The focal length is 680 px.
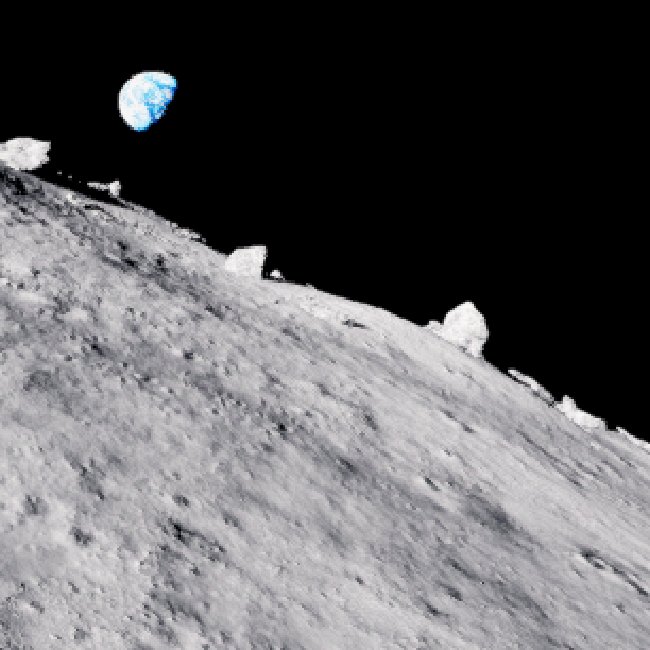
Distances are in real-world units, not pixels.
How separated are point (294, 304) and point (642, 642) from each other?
101 feet

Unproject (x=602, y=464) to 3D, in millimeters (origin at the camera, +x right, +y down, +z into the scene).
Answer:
(13272, 6725, 30231)

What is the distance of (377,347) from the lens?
36.4 m

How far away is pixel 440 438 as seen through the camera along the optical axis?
22.8 meters

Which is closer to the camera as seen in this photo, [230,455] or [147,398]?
[230,455]

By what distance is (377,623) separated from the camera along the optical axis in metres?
9.98

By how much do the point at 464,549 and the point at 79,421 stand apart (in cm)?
805

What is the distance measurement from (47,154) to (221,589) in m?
45.0

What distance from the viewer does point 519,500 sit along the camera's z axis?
1888 centimetres

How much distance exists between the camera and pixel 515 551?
14.7m

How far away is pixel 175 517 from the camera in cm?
1142

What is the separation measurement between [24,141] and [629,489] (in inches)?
1701

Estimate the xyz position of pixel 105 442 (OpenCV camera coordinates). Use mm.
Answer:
(-3920, 2275, 13459)

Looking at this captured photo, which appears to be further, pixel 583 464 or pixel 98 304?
pixel 583 464

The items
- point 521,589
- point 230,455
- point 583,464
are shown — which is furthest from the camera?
point 583,464

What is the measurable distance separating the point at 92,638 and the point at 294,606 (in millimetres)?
2877

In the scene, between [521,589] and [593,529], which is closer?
[521,589]

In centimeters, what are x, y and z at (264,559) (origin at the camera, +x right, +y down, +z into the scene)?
(-89, 378, 1091)

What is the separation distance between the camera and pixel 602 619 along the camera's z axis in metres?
12.5

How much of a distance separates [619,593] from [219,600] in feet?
31.5

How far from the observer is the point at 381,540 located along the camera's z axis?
42.6 feet

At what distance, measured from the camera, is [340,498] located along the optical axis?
1453 centimetres

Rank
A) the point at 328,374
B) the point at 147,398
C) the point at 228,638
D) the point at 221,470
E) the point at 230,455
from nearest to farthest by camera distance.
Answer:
the point at 228,638, the point at 221,470, the point at 230,455, the point at 147,398, the point at 328,374
